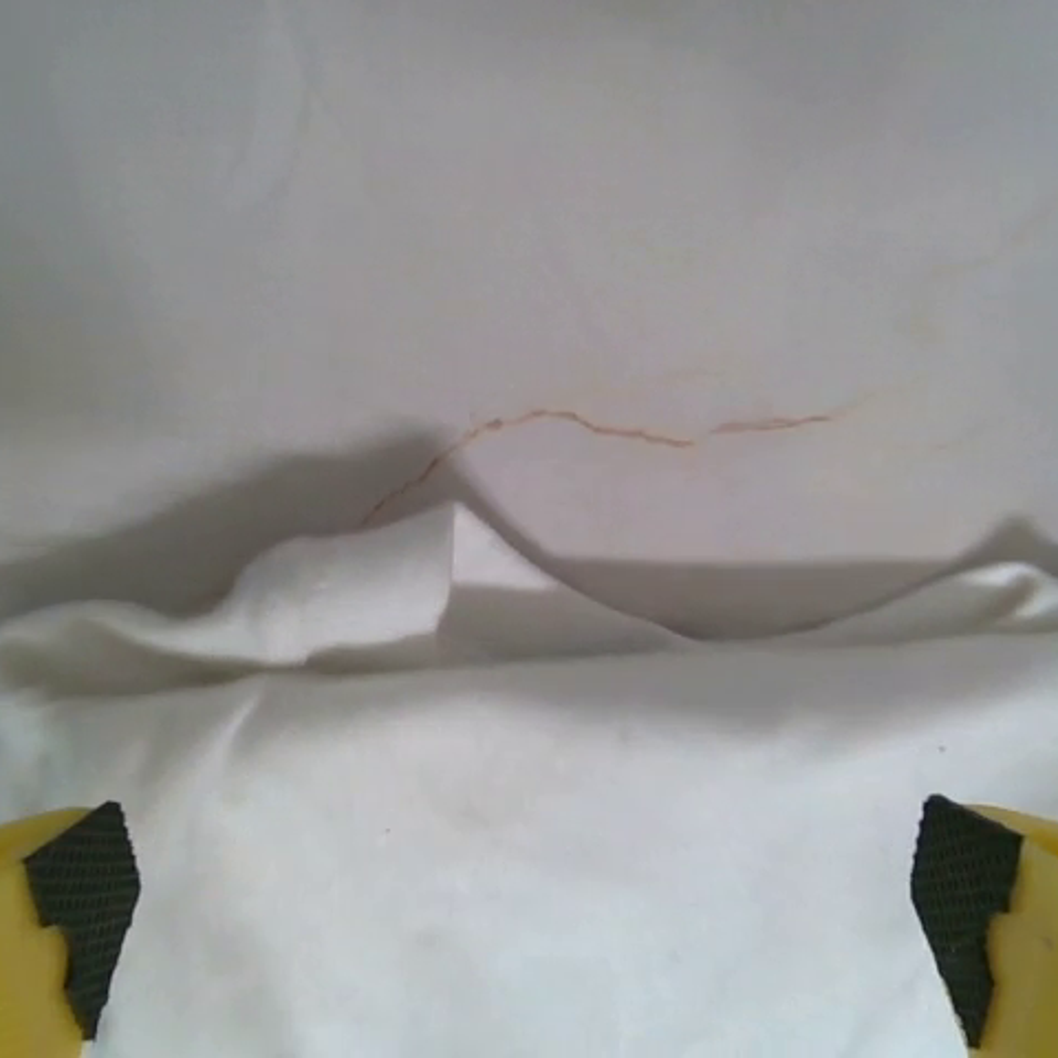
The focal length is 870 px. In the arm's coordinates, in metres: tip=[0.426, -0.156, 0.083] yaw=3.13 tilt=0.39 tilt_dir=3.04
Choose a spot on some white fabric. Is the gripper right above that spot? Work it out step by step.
White fabric: at (300, 792)
Where the gripper would land: (374, 579)
Offset right in the image: about -0.018 m
Offset up in the image: about -0.036 m
Image right, in the arm's axes = (cos(yaw), sin(yaw)) = (cos(3.13), sin(3.13)) = (-1.000, 0.012)
Image up, in the arm's axes = (-sin(yaw), cos(yaw)) = (-0.012, -1.000)
Move = offset right * image right + offset up * image up = -0.018 * (-1.000, 0.012) + (-0.036) * (-0.012, -1.000) = (0.018, 0.036) m
New position = tip + move = (0.426, -0.156) + (0.018, 0.036) = (0.444, -0.120) m
Length of the move = sqrt(0.018^2 + 0.036^2) = 0.040 m
Lined up (within 0.02 m)? 0.040 >= 0.02, so no
